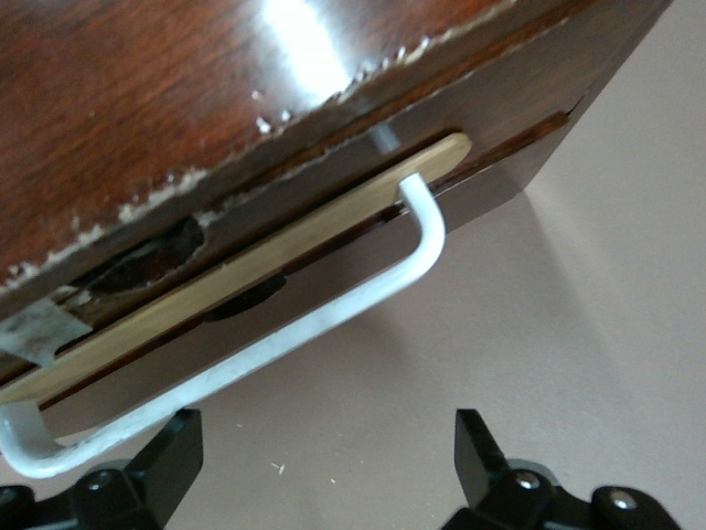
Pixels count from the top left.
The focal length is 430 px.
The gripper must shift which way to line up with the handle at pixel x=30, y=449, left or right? Easy: left.
